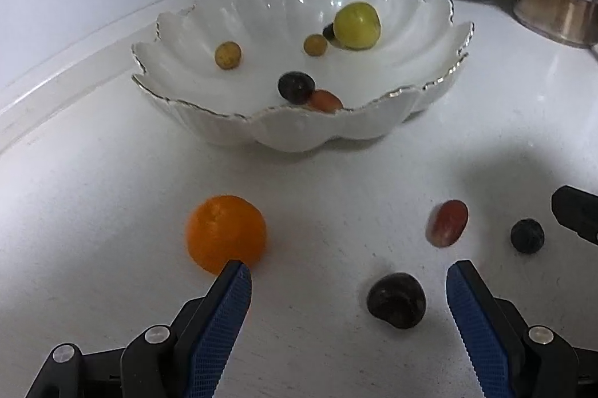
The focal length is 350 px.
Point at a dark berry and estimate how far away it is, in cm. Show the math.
Position in the image: (395, 301)
Endpoints: (386, 322), (410, 275)
Size in the image = √((410 - 386)² + (322 - 275)²) = 53 px
Actual size ≈ 2.5 cm
Depth = focal length × actual size / size in the image = 350 × 2.5 / 53 = 16.5 cm
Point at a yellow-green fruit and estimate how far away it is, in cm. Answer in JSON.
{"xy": [357, 27], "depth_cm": 31.6}
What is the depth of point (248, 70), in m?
0.320
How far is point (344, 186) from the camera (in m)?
0.232
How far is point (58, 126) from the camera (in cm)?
28.7
